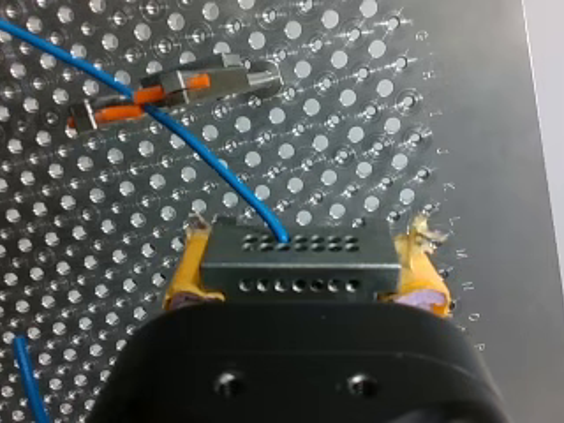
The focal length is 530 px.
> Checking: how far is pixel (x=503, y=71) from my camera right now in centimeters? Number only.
27.0
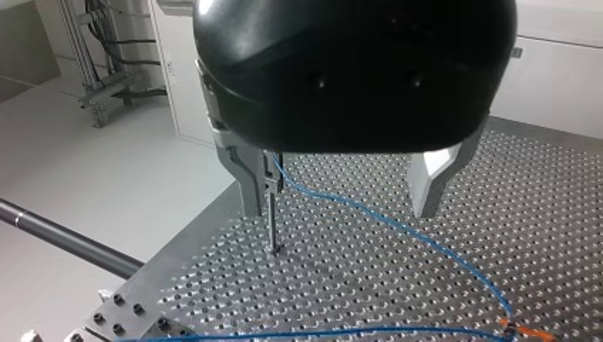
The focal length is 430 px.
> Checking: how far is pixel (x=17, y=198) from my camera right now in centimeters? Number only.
176.1
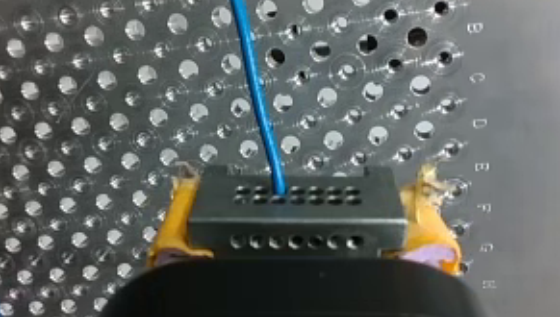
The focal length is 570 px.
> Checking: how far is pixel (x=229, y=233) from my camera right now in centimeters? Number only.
11.2
